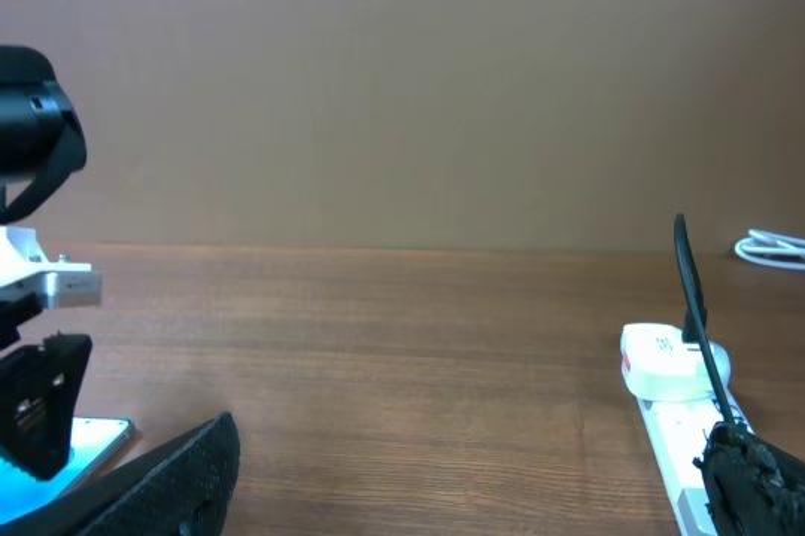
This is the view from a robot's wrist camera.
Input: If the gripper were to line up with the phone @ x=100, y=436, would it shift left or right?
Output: left
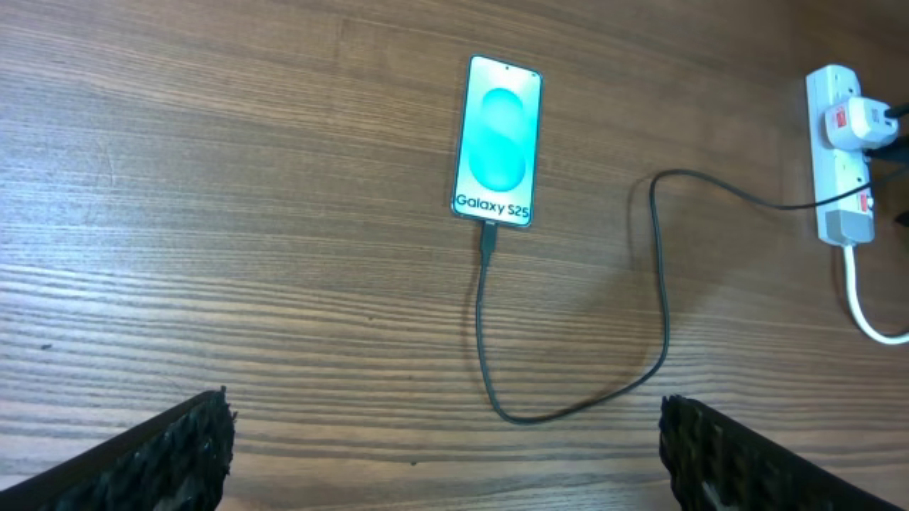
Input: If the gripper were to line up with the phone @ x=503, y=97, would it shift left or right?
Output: right
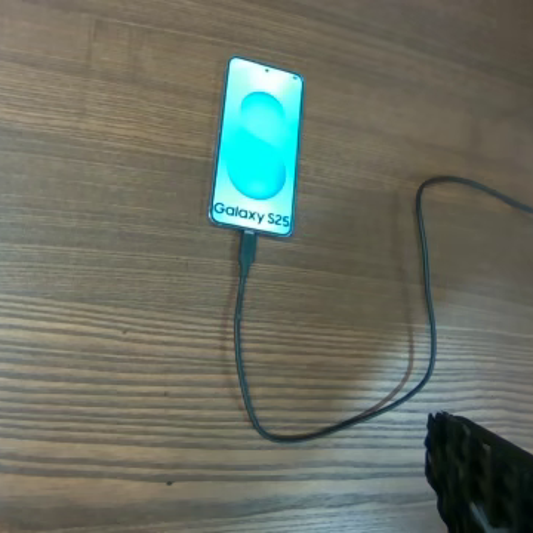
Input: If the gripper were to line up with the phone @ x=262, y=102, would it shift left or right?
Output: right
